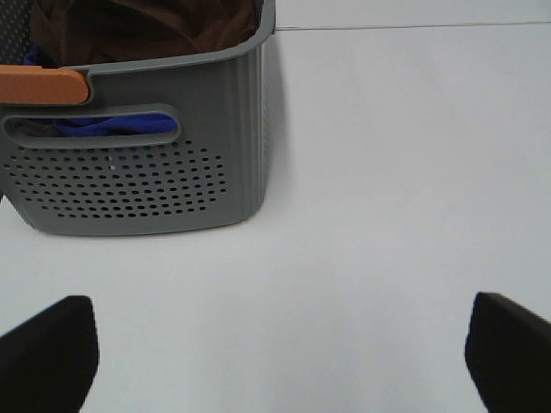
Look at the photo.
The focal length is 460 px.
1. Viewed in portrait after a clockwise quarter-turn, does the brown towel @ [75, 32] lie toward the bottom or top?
top
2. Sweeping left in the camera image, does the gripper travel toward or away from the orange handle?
toward
